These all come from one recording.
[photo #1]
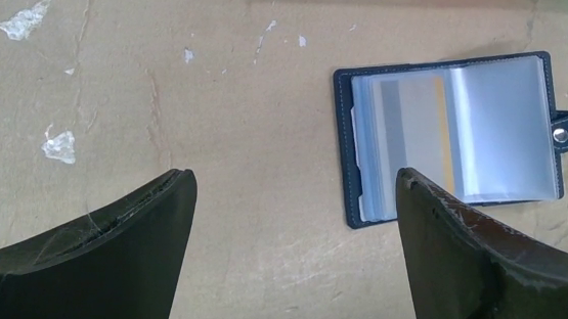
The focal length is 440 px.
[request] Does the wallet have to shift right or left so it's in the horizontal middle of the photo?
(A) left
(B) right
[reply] A
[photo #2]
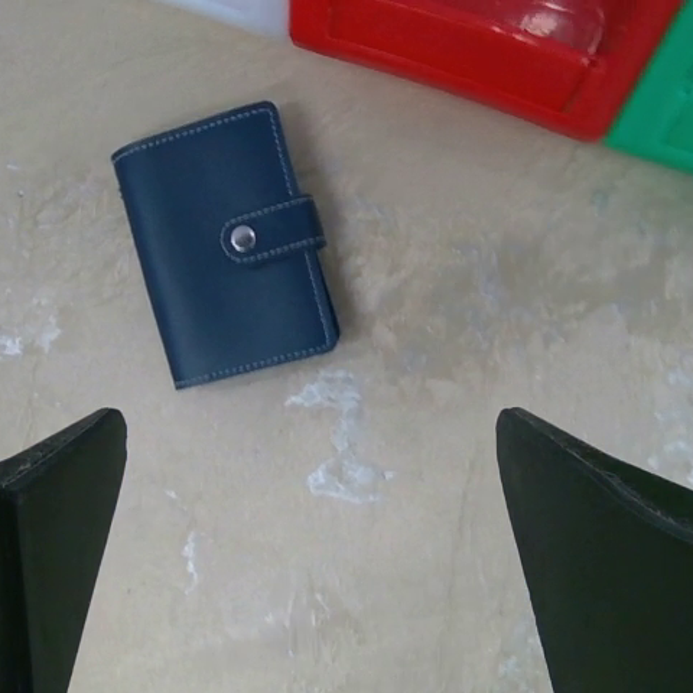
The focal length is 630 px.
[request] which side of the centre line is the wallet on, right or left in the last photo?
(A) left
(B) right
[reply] A
